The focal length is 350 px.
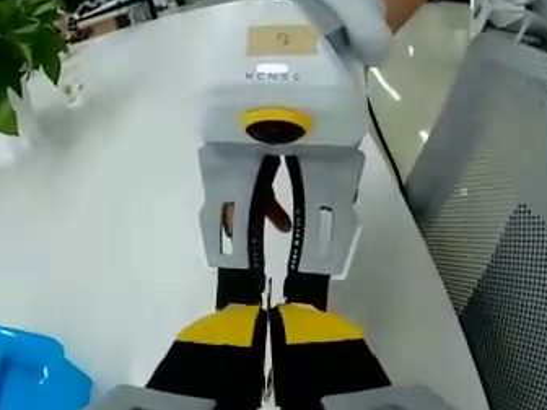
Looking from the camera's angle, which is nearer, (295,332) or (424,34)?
(295,332)

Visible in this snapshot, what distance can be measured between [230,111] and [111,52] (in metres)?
1.17

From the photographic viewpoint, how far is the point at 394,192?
1.022 ft

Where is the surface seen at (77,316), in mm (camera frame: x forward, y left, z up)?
(250, 165, -102)

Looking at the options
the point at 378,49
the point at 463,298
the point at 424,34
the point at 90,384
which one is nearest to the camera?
the point at 378,49

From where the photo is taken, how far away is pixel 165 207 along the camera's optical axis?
347mm

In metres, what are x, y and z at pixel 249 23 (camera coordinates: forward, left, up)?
(0.114, 0.009, 0.067)

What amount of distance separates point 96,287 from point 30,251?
0.12m

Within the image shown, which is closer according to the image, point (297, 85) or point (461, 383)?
point (297, 85)

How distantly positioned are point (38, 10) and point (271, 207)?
1.738ft

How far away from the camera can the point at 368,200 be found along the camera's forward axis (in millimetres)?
310

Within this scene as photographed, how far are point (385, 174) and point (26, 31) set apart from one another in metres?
0.55

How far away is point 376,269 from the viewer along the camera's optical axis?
0.25m

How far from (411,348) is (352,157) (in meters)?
0.14

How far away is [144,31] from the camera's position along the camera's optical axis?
1209mm

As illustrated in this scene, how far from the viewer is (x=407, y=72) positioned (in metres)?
2.64

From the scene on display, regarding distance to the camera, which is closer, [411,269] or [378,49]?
[378,49]

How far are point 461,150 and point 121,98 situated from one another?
0.62 m

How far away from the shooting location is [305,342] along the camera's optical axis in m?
0.09

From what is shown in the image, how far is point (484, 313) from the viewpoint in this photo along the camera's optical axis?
0.22 metres

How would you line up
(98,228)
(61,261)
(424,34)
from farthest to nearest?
(424,34) > (98,228) > (61,261)

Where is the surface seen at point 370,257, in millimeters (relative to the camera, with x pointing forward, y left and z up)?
(263, -76, -43)

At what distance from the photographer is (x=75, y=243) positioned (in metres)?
0.32
